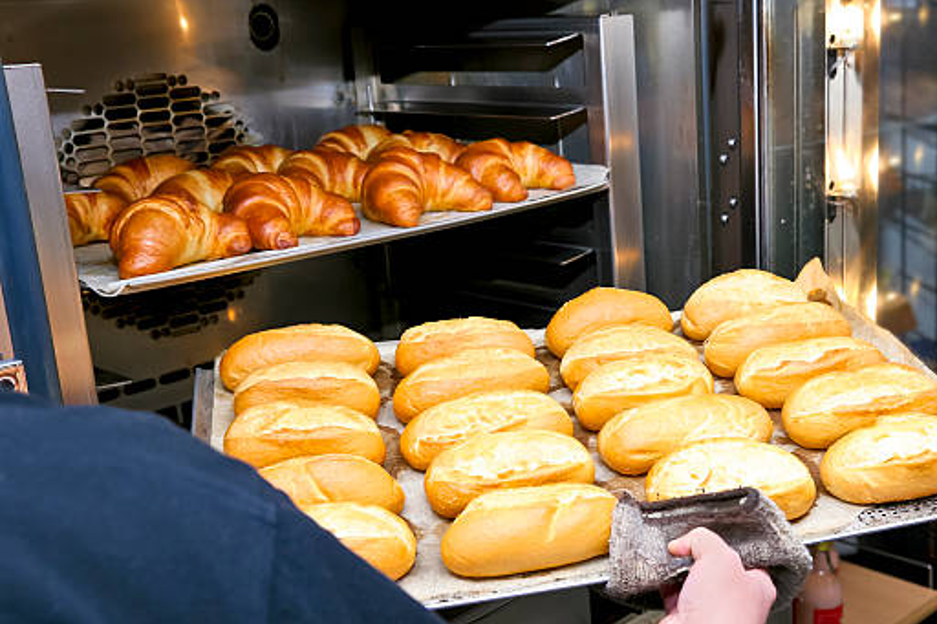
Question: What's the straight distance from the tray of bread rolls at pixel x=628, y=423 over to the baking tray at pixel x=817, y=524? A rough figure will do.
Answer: About 169 mm, straight-line.

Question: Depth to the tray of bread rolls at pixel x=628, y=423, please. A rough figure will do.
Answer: Roughly 1232 mm from the viewpoint.

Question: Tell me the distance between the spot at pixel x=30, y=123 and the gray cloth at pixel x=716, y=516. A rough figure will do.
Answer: Around 554 mm.

